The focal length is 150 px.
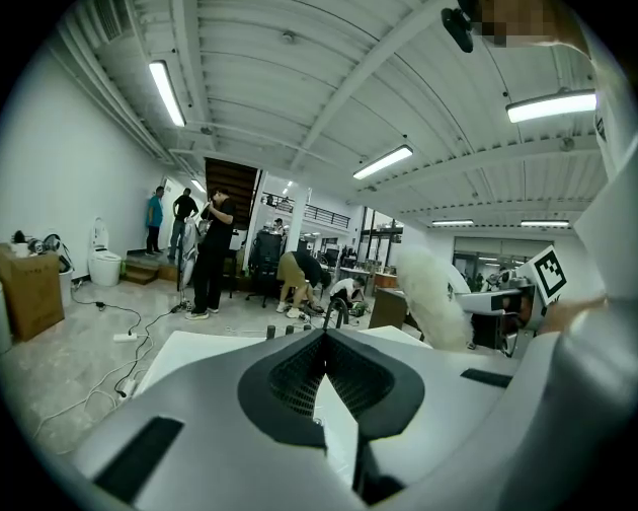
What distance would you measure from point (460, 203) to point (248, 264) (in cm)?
502.2

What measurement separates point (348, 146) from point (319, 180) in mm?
1239

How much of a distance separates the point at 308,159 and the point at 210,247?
2376mm

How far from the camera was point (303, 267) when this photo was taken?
2.176 meters

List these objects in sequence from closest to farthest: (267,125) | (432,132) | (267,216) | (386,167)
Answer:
(432,132), (267,125), (386,167), (267,216)

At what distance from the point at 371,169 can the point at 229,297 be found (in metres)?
3.105

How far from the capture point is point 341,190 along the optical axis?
3520mm

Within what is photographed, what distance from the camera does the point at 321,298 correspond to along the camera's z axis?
317.6 cm

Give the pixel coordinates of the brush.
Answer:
(431, 296)

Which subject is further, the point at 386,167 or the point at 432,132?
the point at 386,167

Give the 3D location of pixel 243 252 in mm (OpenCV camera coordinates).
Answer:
(-1551, -50, 2957)

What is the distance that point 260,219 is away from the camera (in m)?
4.130

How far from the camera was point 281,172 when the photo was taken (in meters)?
2.938

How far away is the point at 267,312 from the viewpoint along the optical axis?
7.032 ft

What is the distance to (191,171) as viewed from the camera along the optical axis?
2.888 metres

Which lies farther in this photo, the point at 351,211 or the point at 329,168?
the point at 351,211

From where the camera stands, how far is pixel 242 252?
9.624 feet

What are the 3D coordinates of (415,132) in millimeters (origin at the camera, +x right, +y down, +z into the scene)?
(1232, -1576, 1424)
